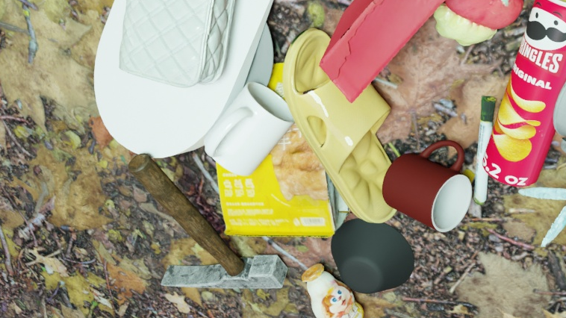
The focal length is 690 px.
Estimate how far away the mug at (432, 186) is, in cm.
83.2
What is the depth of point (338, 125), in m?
0.785
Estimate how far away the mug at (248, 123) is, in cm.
82.1
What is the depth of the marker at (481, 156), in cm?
83.3
